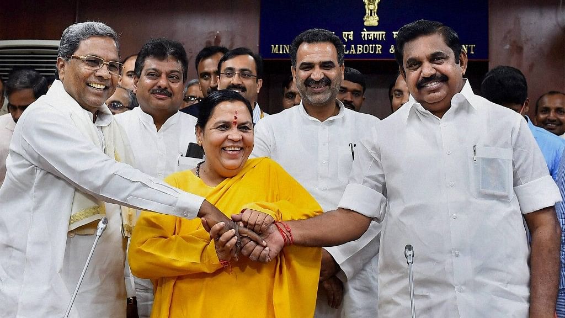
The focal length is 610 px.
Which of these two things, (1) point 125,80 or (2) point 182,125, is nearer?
(2) point 182,125

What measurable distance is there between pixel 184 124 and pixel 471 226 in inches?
75.5

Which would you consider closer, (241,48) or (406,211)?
(406,211)

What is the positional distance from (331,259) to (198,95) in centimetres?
290

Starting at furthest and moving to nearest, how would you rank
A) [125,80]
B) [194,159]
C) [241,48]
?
[125,80] → [241,48] → [194,159]

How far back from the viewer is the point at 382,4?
6.86 m

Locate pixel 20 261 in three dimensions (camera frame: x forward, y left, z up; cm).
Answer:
(240, 103, -40)

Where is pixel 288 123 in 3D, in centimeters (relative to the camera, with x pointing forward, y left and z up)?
(333, -3, 19)

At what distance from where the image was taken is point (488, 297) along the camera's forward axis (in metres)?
2.37

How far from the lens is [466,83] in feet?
8.66

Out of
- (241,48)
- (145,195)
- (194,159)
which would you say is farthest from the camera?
(241,48)

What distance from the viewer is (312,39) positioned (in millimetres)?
3352

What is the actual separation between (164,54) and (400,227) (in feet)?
5.92

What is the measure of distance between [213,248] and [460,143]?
108 cm

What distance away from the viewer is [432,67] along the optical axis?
101 inches

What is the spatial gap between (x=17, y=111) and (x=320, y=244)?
303 cm

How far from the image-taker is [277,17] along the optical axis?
698 centimetres

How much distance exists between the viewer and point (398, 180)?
8.38ft

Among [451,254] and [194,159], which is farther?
[194,159]

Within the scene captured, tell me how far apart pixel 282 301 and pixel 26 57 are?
6.05m

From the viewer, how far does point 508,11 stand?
6.90 metres

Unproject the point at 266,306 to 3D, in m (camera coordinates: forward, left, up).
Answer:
(2.41, 0.06, -0.58)

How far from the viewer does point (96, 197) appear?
2438 mm
